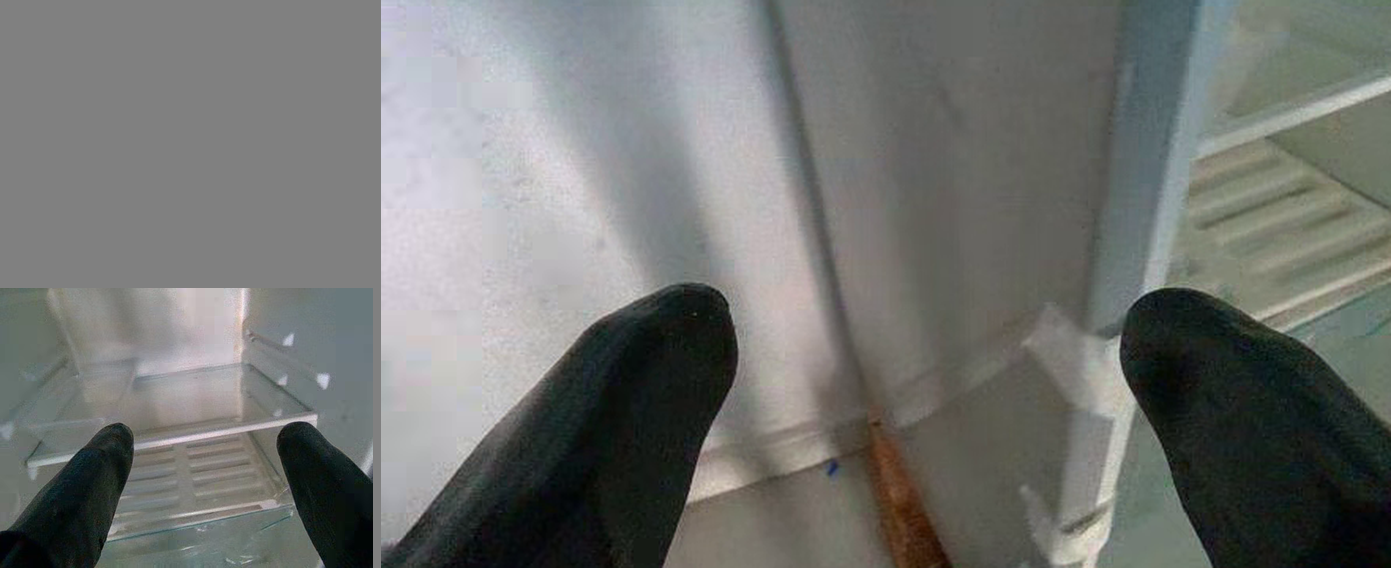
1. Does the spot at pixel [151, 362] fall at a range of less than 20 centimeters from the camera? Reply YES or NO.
NO.
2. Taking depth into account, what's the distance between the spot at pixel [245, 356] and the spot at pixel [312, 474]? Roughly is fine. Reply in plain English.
Straight-line distance, the spot at pixel [245, 356] to the spot at pixel [312, 474]: 43 centimeters.
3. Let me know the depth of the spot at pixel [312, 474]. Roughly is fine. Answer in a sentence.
The spot at pixel [312, 474] has a depth from the camera of 8 centimeters.
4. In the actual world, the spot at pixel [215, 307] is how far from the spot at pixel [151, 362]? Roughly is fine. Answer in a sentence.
The vector from the spot at pixel [215, 307] to the spot at pixel [151, 362] has a length of 16 centimeters.
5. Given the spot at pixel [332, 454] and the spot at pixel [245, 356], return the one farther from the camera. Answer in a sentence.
In terms of distance to the camera, between the spot at pixel [332, 454] and the spot at pixel [245, 356] the larger belongs to the spot at pixel [245, 356].
